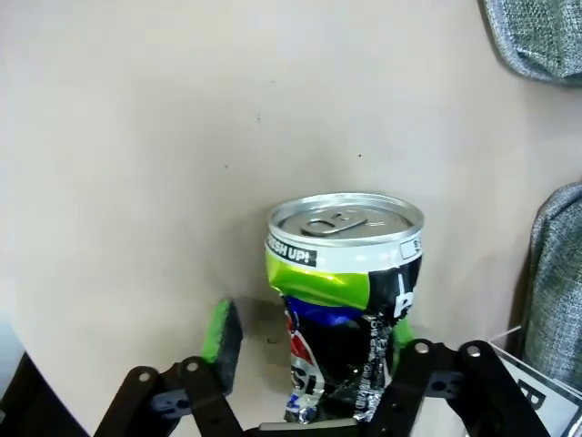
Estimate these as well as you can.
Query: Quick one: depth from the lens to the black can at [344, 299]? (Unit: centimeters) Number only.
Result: 9.3
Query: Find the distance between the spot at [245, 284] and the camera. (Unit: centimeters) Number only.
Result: 14.5
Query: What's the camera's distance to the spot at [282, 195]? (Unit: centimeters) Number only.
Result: 13.4
